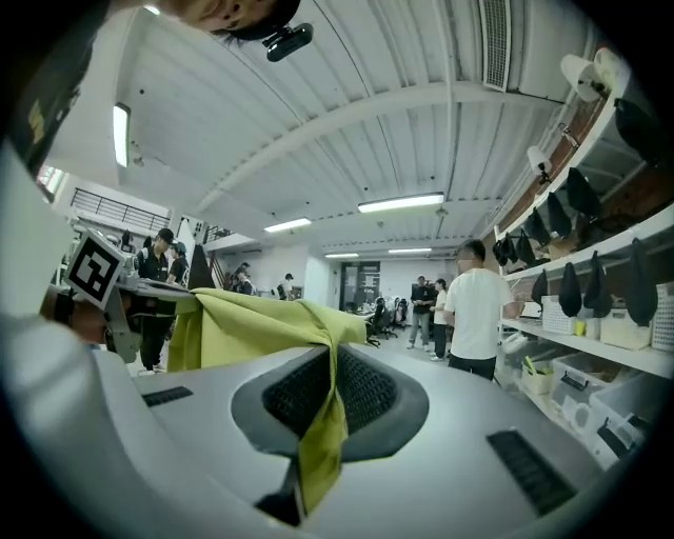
Can you estimate how far the surface at (230, 140) is from the surface at (330, 218)? Tell me briefly. I'd say 7.9 ft.
Report the point-to-point distance between the surface at (373, 300) and the surface at (221, 155). Tell me briefly. My estimate is 17.1 ft.
Find out if the surface at (221, 155) is farther than 10 ft from the camera No
What's the range from the camera to the surface at (330, 218)? Tell me briefly. The depth is 11.4 ft.
please estimate depth for the surface at (373, 300)
Tell me briefly. Roughly 16.8 ft from the viewpoint.
Work out how far the surface at (230, 140) is from the camera's viewpoint. Tell me briefly. 4.7 ft.
